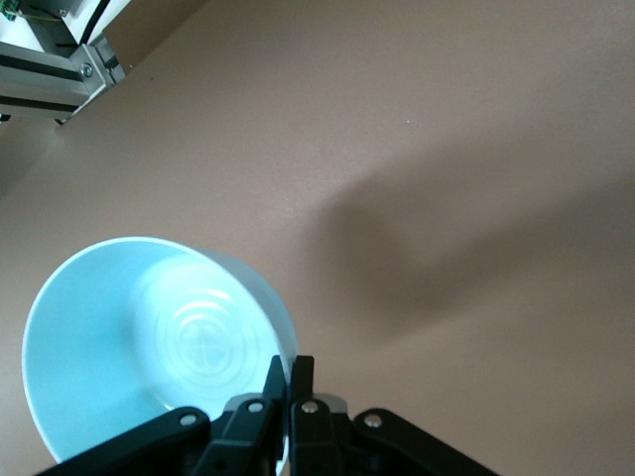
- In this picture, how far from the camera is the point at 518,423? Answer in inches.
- 11.3 inches
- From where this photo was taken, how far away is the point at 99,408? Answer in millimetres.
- 171 millimetres
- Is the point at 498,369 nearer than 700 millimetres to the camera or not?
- yes
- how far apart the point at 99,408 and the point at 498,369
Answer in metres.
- 0.259 metres
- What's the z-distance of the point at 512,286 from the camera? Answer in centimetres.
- 27.1 centimetres
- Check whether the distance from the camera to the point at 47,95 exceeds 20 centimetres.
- yes
